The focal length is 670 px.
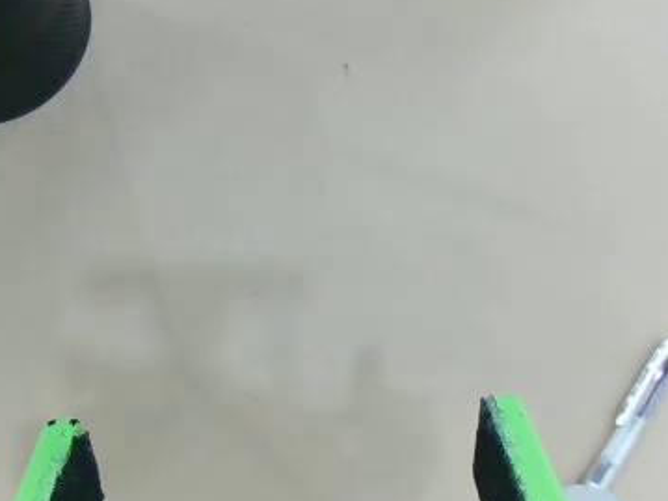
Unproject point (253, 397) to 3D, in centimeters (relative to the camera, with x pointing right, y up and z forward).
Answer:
(-2.9, -5.4, 24.2)

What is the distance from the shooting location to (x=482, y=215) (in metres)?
0.270

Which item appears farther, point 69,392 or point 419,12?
point 419,12

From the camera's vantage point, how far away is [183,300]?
24.0 centimetres

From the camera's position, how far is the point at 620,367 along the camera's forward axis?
278 mm

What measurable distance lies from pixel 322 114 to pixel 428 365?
0.106 meters

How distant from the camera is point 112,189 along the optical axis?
23.9 cm

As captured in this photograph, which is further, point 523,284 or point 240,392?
point 523,284

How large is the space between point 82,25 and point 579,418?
0.255 m

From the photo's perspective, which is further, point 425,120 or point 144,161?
point 425,120

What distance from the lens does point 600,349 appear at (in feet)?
0.906

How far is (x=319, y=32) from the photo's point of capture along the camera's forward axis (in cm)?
26.4

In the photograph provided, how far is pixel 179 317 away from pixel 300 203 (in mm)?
62

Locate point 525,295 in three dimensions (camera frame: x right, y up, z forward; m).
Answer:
(0.079, -0.018, 0.271)

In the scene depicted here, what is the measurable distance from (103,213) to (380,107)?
0.115 m

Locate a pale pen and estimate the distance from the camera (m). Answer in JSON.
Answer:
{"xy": [635, 401], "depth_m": 0.276}

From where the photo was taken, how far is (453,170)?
0.270 metres

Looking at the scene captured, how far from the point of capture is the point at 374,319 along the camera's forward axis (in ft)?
0.837
